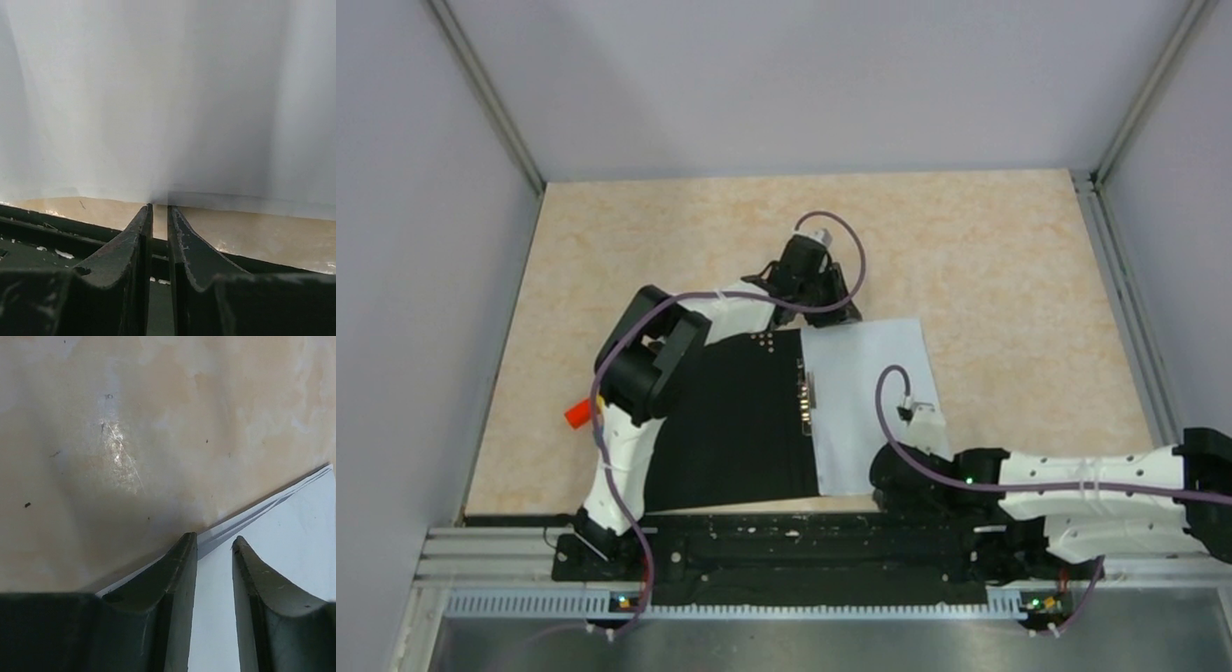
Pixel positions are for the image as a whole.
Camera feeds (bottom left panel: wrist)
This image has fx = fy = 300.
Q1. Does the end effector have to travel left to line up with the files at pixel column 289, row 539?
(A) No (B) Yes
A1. (A)

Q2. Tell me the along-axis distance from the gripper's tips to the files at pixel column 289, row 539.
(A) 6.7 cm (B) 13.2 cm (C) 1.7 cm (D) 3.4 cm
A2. (D)

